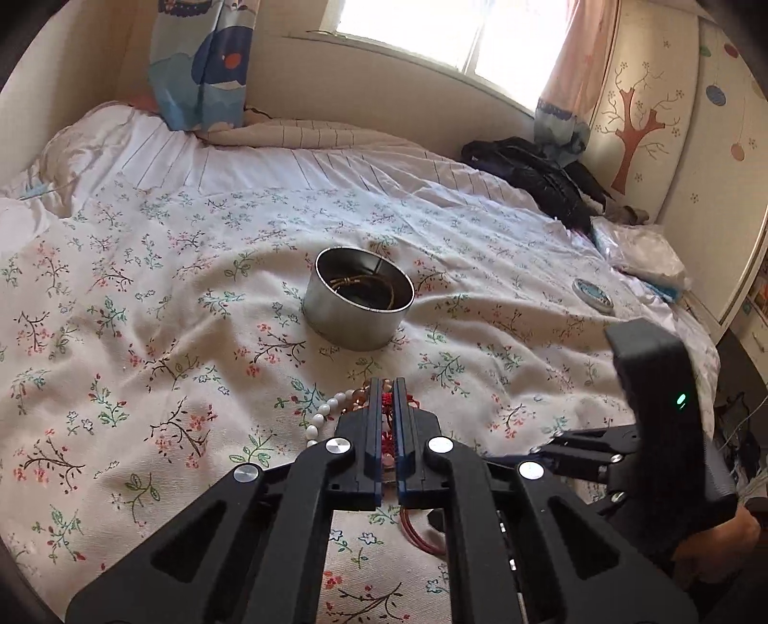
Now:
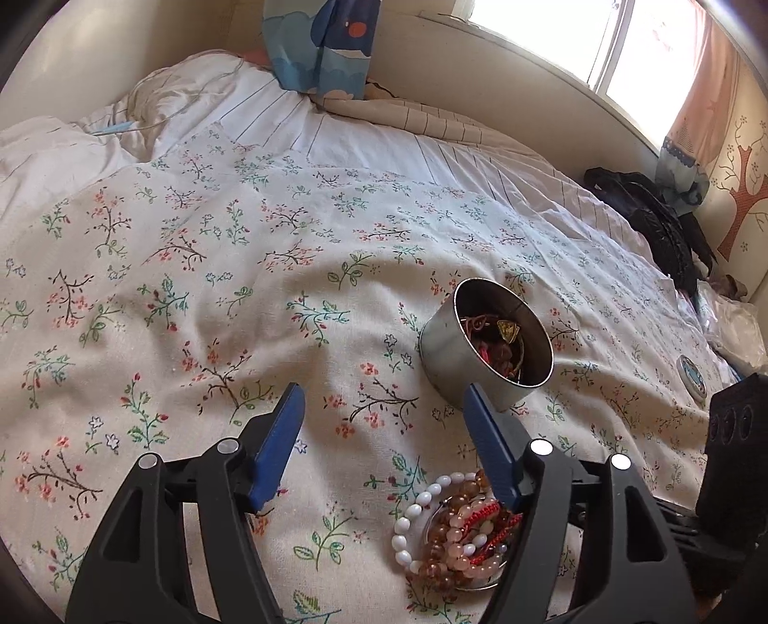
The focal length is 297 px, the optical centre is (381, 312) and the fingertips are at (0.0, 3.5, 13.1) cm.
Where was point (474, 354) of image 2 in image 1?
[340, 300]
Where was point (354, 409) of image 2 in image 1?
[256, 354]
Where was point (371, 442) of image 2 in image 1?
[272, 374]
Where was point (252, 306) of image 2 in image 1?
[173, 306]
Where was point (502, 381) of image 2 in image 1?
[369, 314]
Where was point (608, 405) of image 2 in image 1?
[491, 325]
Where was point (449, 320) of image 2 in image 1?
[316, 281]
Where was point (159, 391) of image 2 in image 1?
[116, 386]
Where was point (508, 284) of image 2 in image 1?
[372, 249]
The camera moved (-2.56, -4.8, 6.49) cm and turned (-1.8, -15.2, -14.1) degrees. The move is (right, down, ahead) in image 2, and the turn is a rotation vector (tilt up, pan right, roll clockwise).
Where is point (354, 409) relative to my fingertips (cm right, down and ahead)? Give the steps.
Same point in image 1: (256, 354)
Lens distortion: small
Without the rotation = (256, 354) rotated by (1.8, 15.2, 14.1) degrees = (336, 322)
Shift in y = 322 − 409 = -87 px
Pixels from centre = 322 − 312 = 10 px
Depth = (focal length × move down − pixels from centre × move ahead) ÷ shift = (297 × (-4.8) − 10 × 6.49) ÷ (-87) = (-1425.6 − 64.9) ÷ (-87) = -1490.5 ÷ (-87) = 17.1 cm
Right of the camera ≈ -1.6 cm
Down from the camera ≈ 5.8 cm
Offset = (right, down, depth) − fingertips = (-1.6, 5.8, 17.1) − (0.0, 3.5, 13.1) = (-1.6, 2.3, 4.0) cm
If I closed now, would that point be between the fingertips? no
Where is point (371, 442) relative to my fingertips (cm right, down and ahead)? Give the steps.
Same point in image 1: (272, 374)
Lens distortion: too large to triangulate
Depth ≈ 15.4 cm
Right of the camera ≈ -0.6 cm
Down from the camera ≈ 7.2 cm
Offset = (right, down, depth) − fingertips = (-0.6, 7.2, 15.4) − (0.0, 3.5, 13.1) = (-0.6, 3.7, 2.3) cm
If I closed now, would that point be between the fingertips? no
